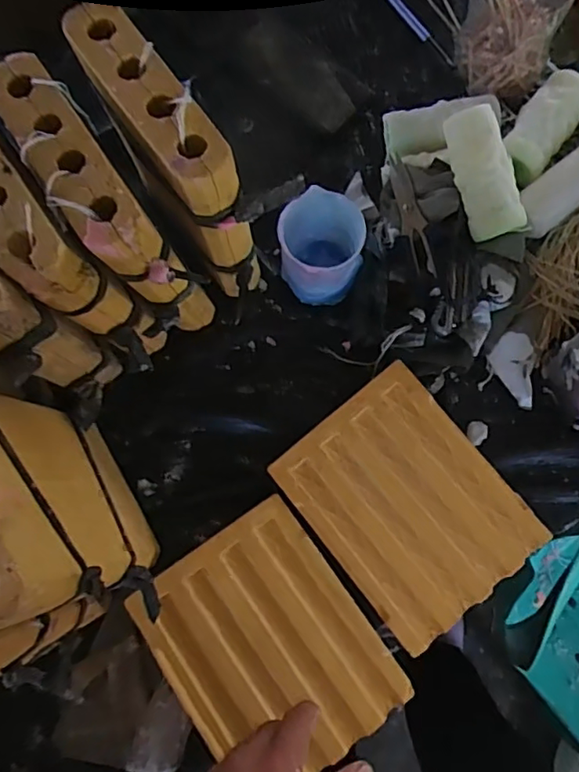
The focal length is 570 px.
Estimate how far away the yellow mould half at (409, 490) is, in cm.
51.5
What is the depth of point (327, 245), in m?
0.502
